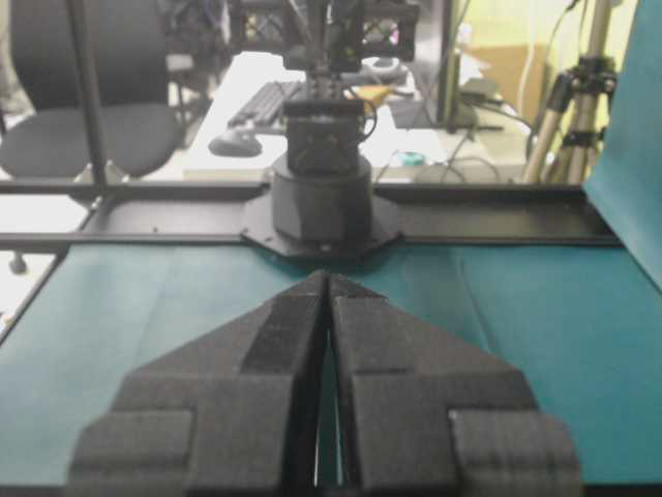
How far from the camera would you say the point at column 61, row 29 is? Answer in millimeters. 1912
How far from the camera would you say the point at column 596, row 363 is? Answer in millimeters. 624
How far from the camera would you say the point at column 606, row 442 is? Answer in millimeters. 534
How far from the camera would you say the point at column 28, row 280 is? Answer in millimeters. 771
How far from the camera would you say the point at column 488, row 311 is? Answer in millimeters. 703
How far from the camera would you say the point at column 509, row 126 is? Answer in millimeters. 1502
distance from the point at column 488, row 311 to the point at column 606, row 442? Answer in millimeters. 199
